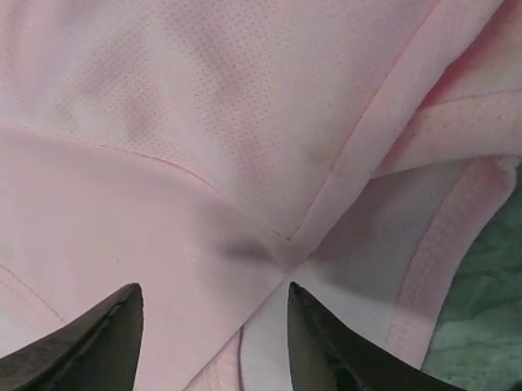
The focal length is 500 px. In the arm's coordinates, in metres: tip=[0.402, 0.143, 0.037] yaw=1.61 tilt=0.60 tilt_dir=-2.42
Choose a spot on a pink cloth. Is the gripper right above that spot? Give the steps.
Pink cloth: at (85, 114)
Spot straight below the gripper: (243, 262)
Error right in the image ≈ -0.046 m
Error up in the image ≈ 0.050 m
Image right, in the arm's axes = (cos(yaw), sin(yaw)) = (cos(1.61), sin(1.61)) = (-0.039, 0.999)
Image up, in the arm's axes = (-sin(yaw), cos(yaw)) = (-0.999, -0.039)
Move = error right × image right + error up × image up = -0.046 × (-0.039, 0.999) + 0.050 × (-0.999, -0.039) = (-0.048, -0.048) m
New position = tip + move = (0.402, 0.143) + (-0.048, -0.048) = (0.354, 0.095) m
Length of the move = √((-0.048)² + (-0.048)²) = 0.068 m
Lined up (within 0.02 m)? 0.068 ≥ 0.02, so no
